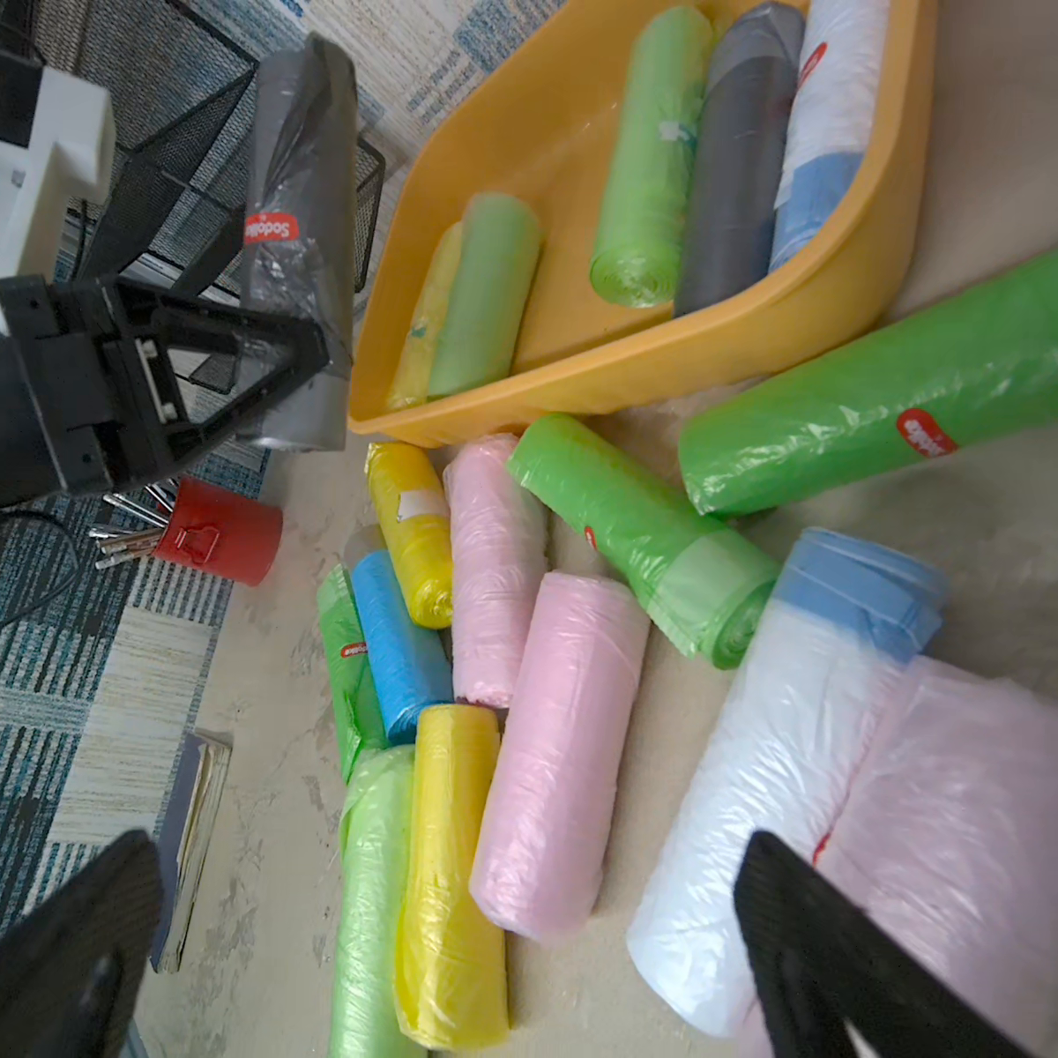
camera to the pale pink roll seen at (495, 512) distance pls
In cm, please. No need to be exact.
32cm
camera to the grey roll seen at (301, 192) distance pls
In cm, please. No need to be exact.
25cm
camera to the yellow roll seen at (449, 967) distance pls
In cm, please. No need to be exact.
26cm
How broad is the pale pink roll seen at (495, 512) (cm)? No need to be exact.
5cm
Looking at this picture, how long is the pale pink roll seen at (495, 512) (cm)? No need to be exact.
14cm
